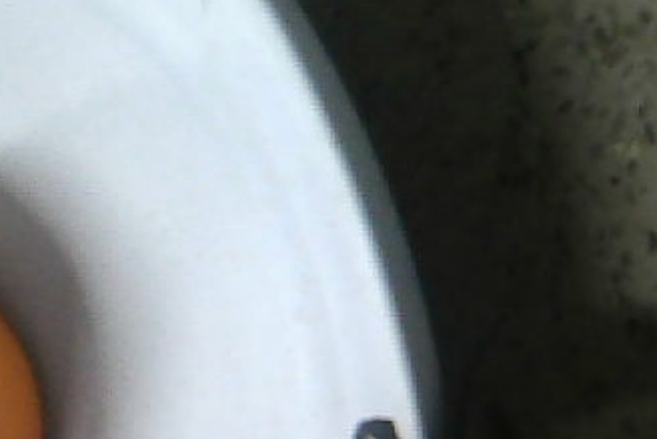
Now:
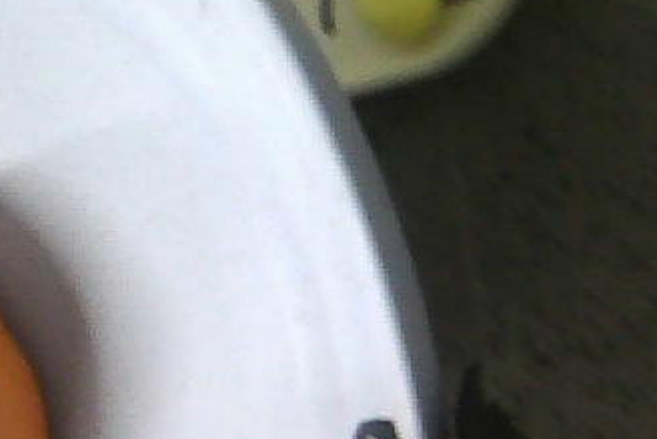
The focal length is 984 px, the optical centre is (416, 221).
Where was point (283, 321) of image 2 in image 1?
moved
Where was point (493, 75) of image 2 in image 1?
out of view
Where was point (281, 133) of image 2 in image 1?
moved
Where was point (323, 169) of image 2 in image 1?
moved
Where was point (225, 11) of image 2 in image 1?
moved
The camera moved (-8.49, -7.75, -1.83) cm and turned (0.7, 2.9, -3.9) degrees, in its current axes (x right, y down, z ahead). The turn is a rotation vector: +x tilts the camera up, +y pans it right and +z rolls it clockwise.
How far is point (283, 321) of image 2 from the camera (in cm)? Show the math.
Same point in image 1: it moved, so can't triangulate
Depth ≈ 12.8 cm
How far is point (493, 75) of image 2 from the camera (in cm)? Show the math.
Same point in image 1: out of view, so can't triangulate
Depth ≈ 20.5 cm
